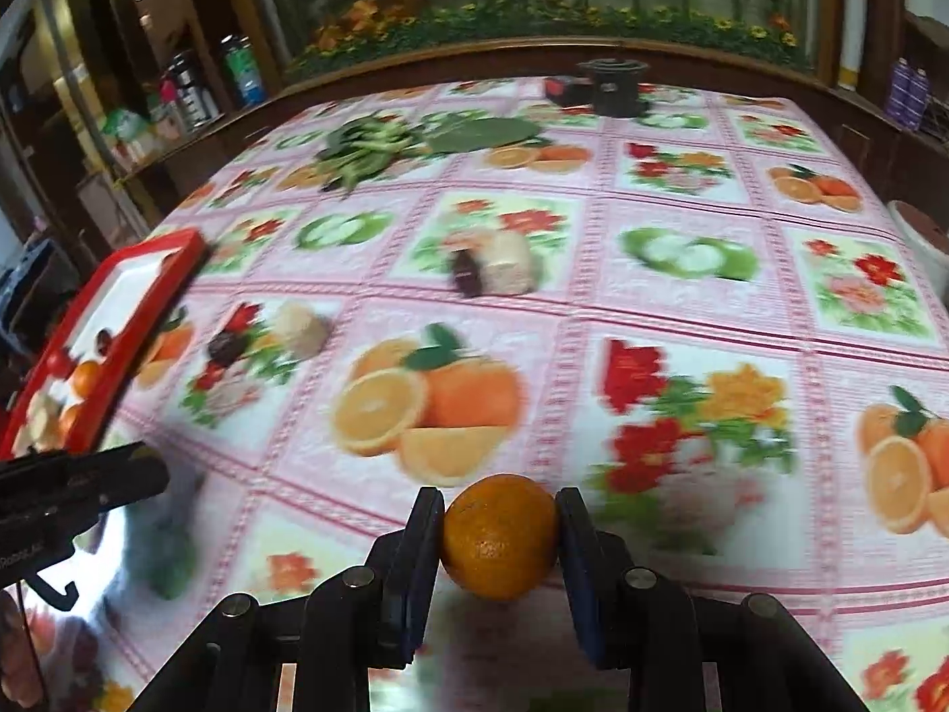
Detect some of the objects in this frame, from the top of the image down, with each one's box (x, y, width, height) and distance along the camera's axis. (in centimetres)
- black pot: [579, 59, 70, 59]; 31.8 cm
- green leaf: [425, 322, 39, 29]; 20.1 cm
- green leaf: [401, 347, 58, 25]; 19.4 cm

